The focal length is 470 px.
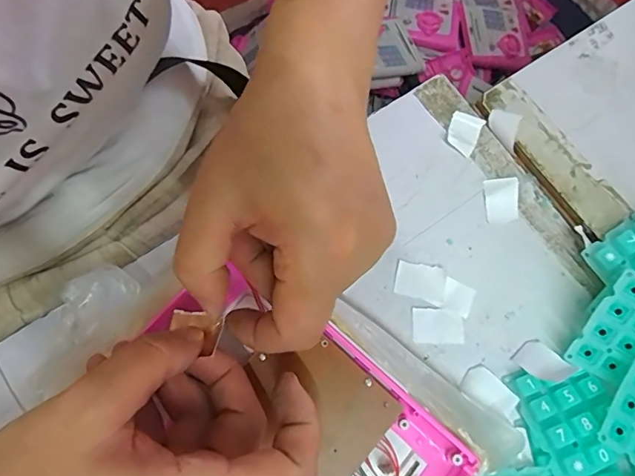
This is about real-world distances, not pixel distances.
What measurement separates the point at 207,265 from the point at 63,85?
0.358 ft

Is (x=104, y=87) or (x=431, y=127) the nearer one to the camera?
(x=104, y=87)

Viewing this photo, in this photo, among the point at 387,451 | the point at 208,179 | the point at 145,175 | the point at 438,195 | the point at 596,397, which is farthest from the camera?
the point at 145,175

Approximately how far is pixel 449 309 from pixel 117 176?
0.786 feet

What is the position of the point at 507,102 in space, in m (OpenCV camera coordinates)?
(0.125, -0.090, 0.310)

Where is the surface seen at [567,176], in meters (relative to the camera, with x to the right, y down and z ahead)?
(0.158, -0.039, 0.297)

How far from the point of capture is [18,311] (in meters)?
0.335

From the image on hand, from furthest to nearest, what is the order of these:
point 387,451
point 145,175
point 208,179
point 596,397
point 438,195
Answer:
1. point 145,175
2. point 438,195
3. point 596,397
4. point 387,451
5. point 208,179

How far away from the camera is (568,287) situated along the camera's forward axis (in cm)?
28.9

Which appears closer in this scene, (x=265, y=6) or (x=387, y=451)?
(x=387, y=451)

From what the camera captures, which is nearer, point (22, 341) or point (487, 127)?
point (22, 341)

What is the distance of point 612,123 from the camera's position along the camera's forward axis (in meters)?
0.306

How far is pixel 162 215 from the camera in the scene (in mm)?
365

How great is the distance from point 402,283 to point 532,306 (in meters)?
0.079

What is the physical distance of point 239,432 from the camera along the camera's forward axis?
0.199m

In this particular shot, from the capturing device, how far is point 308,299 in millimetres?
174

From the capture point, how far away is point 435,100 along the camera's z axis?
32.0 cm

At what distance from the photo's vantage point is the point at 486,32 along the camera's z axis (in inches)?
37.96

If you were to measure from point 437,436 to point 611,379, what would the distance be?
0.109 metres

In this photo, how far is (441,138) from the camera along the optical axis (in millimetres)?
313

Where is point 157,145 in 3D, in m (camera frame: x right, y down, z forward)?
(-0.116, -0.067, 0.342)

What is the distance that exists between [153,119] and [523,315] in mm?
279

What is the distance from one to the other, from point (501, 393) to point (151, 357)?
19.3 centimetres
